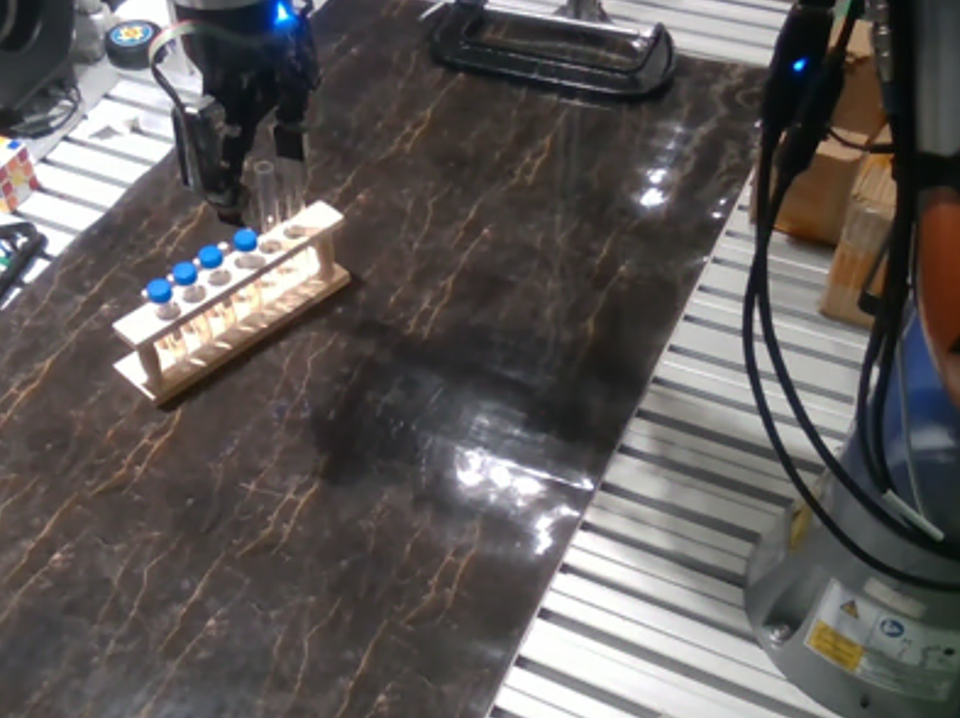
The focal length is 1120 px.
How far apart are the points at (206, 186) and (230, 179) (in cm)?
2.4
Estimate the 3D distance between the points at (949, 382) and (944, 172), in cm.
9.6
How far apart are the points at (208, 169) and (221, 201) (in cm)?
4.3
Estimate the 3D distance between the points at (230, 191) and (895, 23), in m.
0.444
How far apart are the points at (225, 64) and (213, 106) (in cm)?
3.0
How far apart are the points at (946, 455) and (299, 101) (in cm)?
50.3
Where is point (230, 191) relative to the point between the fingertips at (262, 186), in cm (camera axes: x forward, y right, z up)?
-5.4, -1.5, -1.5
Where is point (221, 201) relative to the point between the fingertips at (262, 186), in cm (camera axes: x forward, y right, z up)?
-5.3, -2.2, -2.1
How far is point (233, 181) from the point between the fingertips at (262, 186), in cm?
6.4
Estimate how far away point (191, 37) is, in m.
0.717
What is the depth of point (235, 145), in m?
0.762
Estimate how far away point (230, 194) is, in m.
0.785
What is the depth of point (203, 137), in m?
0.727
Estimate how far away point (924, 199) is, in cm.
49.7
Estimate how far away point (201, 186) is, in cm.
75.7
